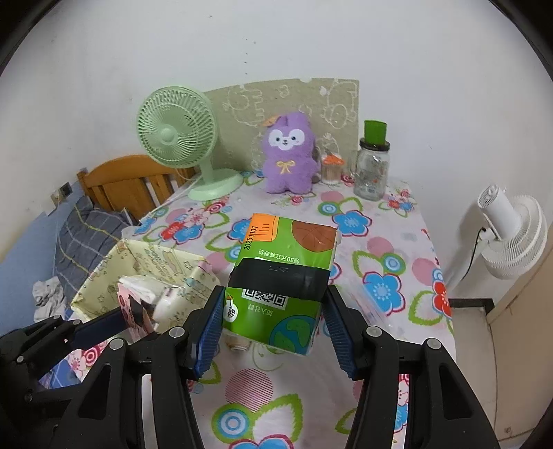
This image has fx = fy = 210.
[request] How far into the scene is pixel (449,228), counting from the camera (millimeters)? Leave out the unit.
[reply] 589
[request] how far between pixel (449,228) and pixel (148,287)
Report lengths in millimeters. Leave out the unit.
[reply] 891
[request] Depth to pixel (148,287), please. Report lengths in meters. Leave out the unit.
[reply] 0.260
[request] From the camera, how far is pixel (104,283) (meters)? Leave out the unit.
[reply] 0.267
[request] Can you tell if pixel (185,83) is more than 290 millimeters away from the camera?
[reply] yes
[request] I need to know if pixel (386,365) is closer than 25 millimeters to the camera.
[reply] no
